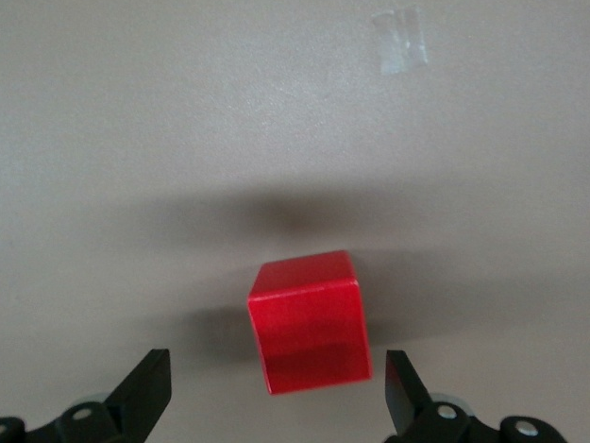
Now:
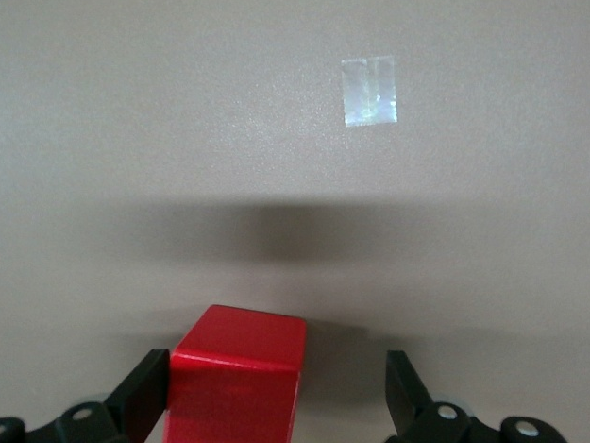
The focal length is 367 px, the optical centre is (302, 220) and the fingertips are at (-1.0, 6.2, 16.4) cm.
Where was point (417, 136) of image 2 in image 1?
[447, 74]
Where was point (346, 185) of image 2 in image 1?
[389, 129]
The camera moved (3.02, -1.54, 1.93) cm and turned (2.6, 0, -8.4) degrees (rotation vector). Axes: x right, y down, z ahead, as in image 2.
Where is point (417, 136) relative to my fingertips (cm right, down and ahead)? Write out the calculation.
Match in image 1: (447, 74)
Lens distortion: small
Without the rotation = (447, 74) rotated by (-2.6, 0, 8.4) degrees = (463, 115)
Disparity in x = 463 - 417 = 46 px
Pixels from centre = 463 - 302 = 161 px
Depth = (focal length * move right - pixels from centre * move ahead) / disparity = (367 * 3.02 - 161 * 1.93) / 46 = (1108.34 - 310.73) / 46 = 797.61 / 46 = 17.3 cm
Right of the camera = (x - centre x) * depth / focal length = (417 - 302) * 17.3 / 367 = 5.4 cm
Down from the camera = (y - centre y) * depth / focal length = (136 - 220) * 17.3 / 367 = -4.0 cm
From the fingertips = (right, down, depth) - fingertips = (5.4, -4.0, 17.3) - (-1.0, 6.2, 16.4) = (6.4, -10.2, 0.9) cm
Between the fingers? no
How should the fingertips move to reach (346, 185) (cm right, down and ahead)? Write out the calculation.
Match in image 1: (389, 129)
Lens distortion: small
Without the rotation = (389, 129) rotated by (-2.6, 0, 8.4) degrees = (399, 160)
Disparity in x = 399 - 346 = 53 px
Pixels from centre = 399 - 302 = 97 px
Depth = (focal length * move right - pixels from centre * move ahead) / disparity = (367 * 3.02 - 97 * 1.93) / 53 = (1108.34 - 187.21) / 53 = 921.13 / 53 = 17.4 cm
Right of the camera = (x - centre x) * depth / focal length = (346 - 302) * 17.4 / 367 = 2.1 cm
Down from the camera = (y - centre y) * depth / focal length = (185 - 220) * 17.4 / 367 = -1.7 cm
From the fingertips = (right, down, depth) - fingertips = (2.1, -1.7, 17.4) - (-1.0, 6.2, 16.4) = (3.1, -7.9, 1.0) cm
Between the fingers? no
